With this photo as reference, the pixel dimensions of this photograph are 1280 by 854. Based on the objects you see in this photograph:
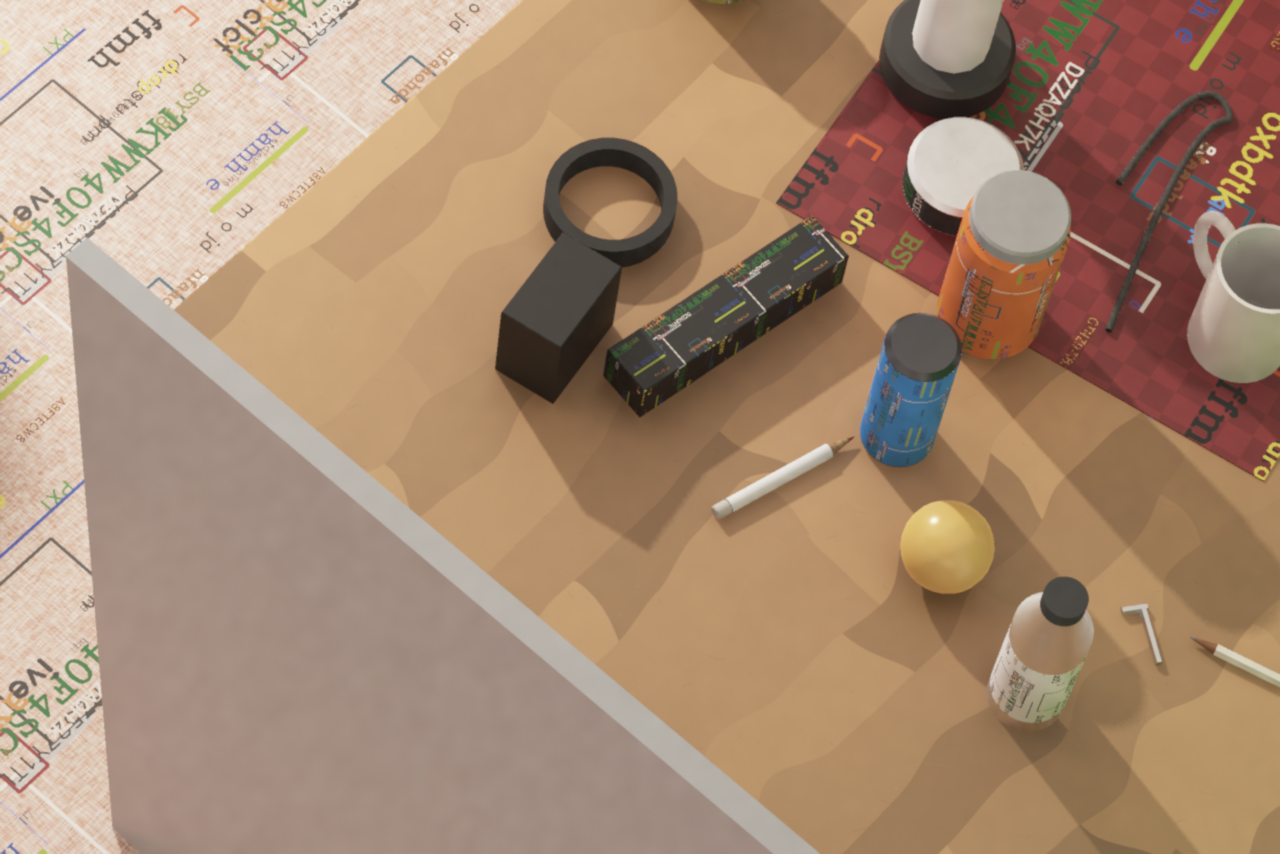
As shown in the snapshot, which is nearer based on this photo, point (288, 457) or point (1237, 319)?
point (288, 457)

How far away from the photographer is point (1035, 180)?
2767mm

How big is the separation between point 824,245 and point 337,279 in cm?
34.6

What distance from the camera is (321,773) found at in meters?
3.02

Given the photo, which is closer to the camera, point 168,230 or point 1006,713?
point 1006,713

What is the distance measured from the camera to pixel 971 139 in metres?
2.91

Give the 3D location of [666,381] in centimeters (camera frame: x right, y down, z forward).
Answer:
(1.8, -3.2, 280.3)

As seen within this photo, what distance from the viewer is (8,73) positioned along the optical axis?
12.731 ft

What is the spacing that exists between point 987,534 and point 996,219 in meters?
0.21

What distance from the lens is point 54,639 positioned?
3606 millimetres

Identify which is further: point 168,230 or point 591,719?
point 168,230

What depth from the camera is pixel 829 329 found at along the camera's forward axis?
287.0cm

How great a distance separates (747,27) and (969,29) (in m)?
0.18

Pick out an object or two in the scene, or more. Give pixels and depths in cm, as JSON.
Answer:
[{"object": "pen", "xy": [777, 478], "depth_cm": 279.9}, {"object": "jar", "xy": [1005, 263], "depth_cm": 275.3}]

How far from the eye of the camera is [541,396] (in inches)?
111.13

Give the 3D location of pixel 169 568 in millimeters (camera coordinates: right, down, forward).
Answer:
(-344, 103, 2939)

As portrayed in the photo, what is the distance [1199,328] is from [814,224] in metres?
0.28

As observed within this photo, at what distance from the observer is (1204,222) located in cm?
285.4
